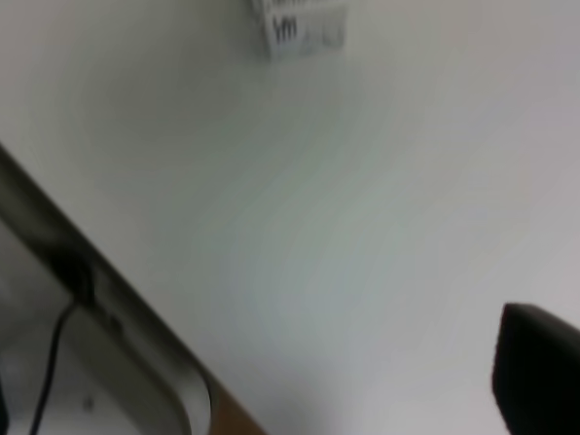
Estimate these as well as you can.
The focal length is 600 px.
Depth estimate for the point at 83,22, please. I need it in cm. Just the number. 32.0
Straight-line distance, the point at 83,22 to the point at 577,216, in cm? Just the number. 28.2
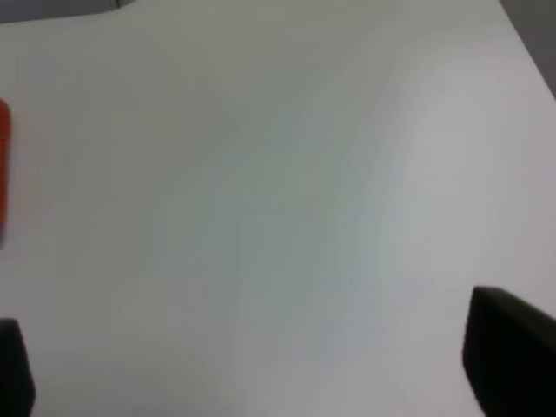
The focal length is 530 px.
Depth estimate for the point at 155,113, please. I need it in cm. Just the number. 50.9
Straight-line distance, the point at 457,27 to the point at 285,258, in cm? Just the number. 33.1
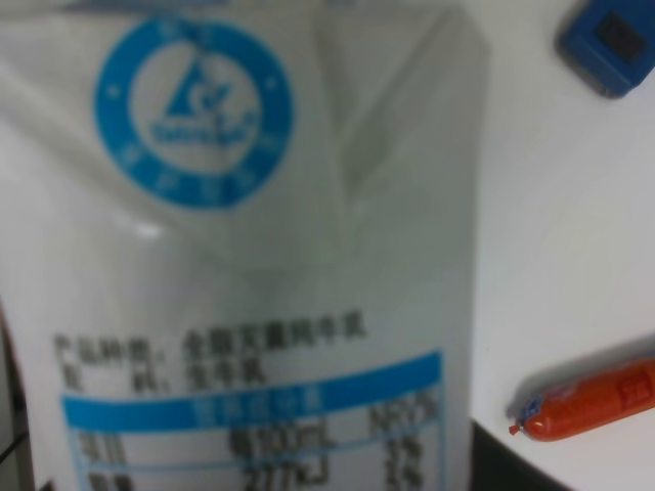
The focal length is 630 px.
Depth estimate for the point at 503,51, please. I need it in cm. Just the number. 37.0
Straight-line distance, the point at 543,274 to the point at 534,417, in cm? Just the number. 8.1
